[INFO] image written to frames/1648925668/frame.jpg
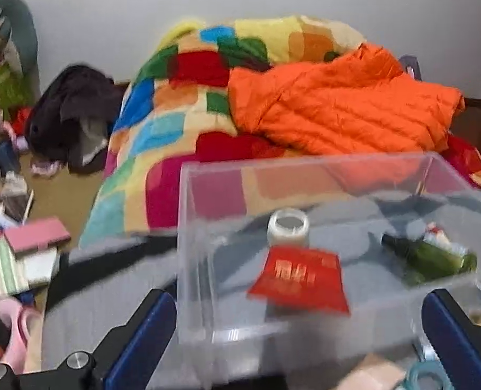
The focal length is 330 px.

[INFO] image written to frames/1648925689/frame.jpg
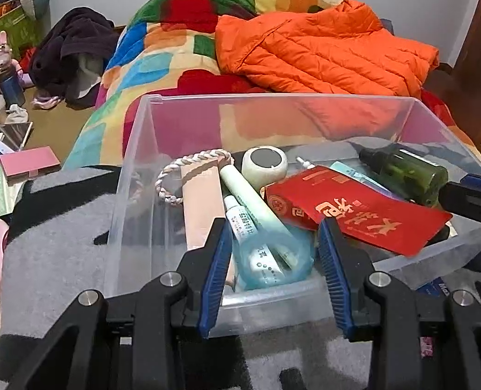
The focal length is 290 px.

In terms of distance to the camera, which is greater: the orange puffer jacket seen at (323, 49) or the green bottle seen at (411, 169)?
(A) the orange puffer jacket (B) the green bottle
(A)
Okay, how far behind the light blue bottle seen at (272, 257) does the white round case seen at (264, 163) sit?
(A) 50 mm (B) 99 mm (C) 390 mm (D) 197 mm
(A)
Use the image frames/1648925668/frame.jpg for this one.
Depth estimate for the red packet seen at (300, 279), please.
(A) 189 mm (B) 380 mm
(A)
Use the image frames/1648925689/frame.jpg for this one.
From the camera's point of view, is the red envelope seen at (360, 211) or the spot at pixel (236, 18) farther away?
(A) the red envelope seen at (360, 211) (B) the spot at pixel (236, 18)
(B)
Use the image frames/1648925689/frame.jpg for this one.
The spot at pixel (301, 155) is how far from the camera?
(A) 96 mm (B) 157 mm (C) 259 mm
(C)
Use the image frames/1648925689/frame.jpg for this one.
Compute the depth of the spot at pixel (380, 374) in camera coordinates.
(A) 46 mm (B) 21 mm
(A)
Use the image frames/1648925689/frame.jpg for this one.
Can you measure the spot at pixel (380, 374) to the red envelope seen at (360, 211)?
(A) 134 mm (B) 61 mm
(A)
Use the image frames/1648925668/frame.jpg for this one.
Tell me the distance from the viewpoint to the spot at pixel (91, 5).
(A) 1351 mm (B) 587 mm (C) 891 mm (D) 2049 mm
(A)
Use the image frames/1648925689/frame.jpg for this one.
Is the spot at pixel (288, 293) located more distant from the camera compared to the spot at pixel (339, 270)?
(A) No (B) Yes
(B)
